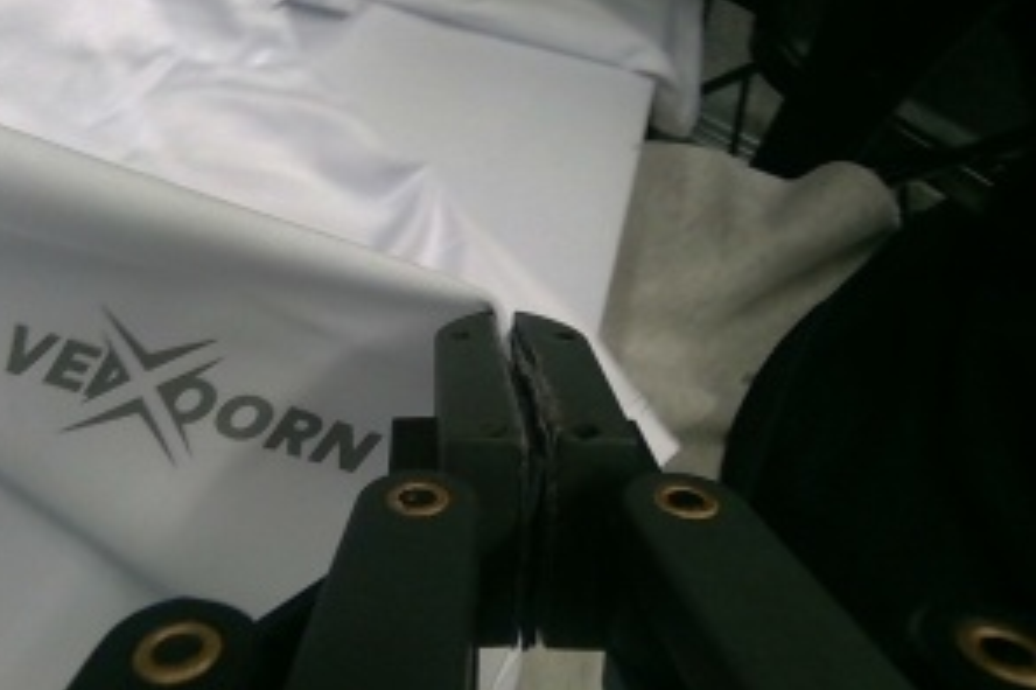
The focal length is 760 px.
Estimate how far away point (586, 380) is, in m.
0.094
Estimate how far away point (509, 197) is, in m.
0.226
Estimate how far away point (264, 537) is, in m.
0.136
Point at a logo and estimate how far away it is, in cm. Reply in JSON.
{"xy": [141, 387], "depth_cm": 13.5}
